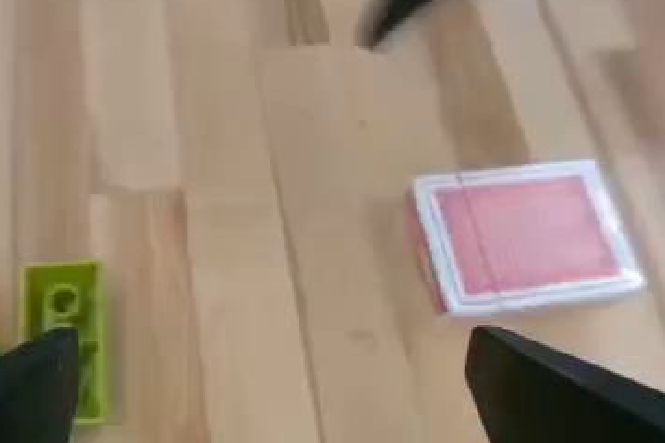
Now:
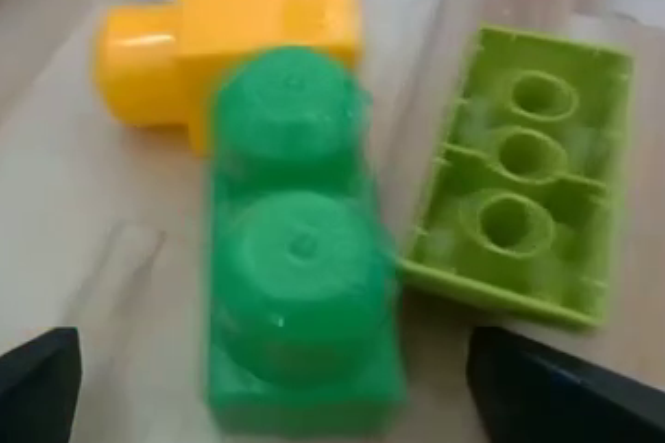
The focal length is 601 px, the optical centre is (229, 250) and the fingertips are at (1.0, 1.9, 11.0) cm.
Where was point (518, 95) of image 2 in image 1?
[54, 302]
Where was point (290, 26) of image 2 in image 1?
out of view
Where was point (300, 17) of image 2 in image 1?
out of view
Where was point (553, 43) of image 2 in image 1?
[65, 266]
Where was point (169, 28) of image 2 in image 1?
out of view
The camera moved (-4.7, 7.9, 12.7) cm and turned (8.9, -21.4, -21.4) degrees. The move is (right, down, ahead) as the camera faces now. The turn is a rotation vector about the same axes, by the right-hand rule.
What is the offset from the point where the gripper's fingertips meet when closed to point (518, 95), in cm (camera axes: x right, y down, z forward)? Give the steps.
Same point in image 1: (54, 302)
Lens distortion: small
With the camera's turn undone = (54, 302) rotated by (-8.9, 21.4, 21.4) degrees = (254, 367)
Parallax in y = 367 - 95 = 272 px
Pixels from centre = 367 - 250 = 117 px
Depth = (focal length * move down - pixels from centre * move ahead) / parallax = (601 * 7.9 - 117 * 12.7) / 272 = (4747.9 - 1485.9) / 272 = 3262 / 272 = 12.0 cm
Right of the camera = (x - centre x) * depth / focal length = (518 - 229) * 12.0 / 601 = 5.8 cm
Down from the camera = (y - centre y) * depth / focal length = (95 - 250) * 12.0 / 601 = -3.1 cm
Offset = (right, down, depth) - fingertips = (5.8, -3.1, 12.0) - (1.0, 1.9, 11.0) = (4.8, -5.0, 1.0) cm
Would the fingertips close on that exact spot? no
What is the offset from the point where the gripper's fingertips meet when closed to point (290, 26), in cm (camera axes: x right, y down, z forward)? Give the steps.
Same point in image 1: out of view, so can't triangulate
Depth ≈ 12.0 cm
Right of the camera = (x - centre x) * depth / focal length = (290 - 229) * 12.0 / 601 = 1.2 cm
Down from the camera = (y - centre y) * depth / focal length = (26 - 250) * 12.0 / 601 = -4.5 cm
Offset = (right, down, depth) - fingertips = (1.2, -4.5, 12.0) - (1.0, 1.9, 11.0) = (0.2, -6.4, 1.0) cm
Would the fingertips close on that exact spot? no
